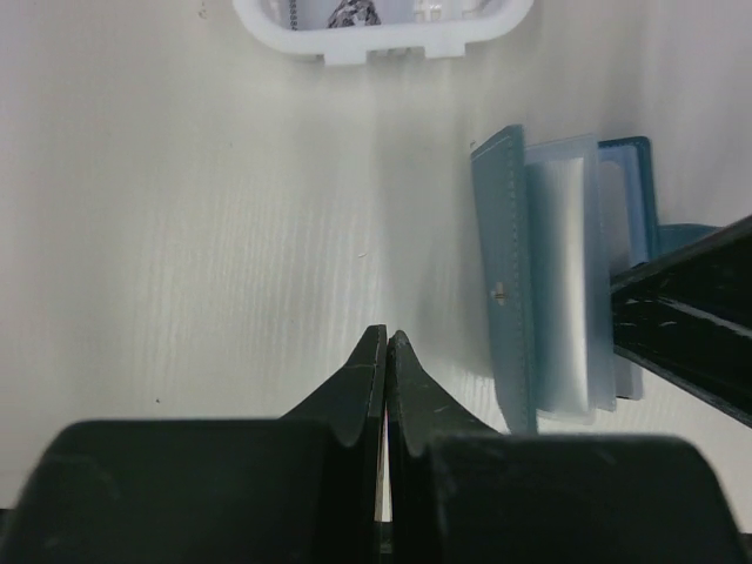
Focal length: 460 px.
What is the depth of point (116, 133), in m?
0.188
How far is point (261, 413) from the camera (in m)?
0.207
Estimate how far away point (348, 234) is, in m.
0.202
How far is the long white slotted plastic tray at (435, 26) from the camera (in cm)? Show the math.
Physical size ≈ 8.8 cm
Edges: (250, 32), (507, 32)
Size in pixels = 507 − 250 = 257 px
Depth = focal length × physical size ÷ size in pixels = 460 × 8.8 ÷ 257 = 15.8 cm
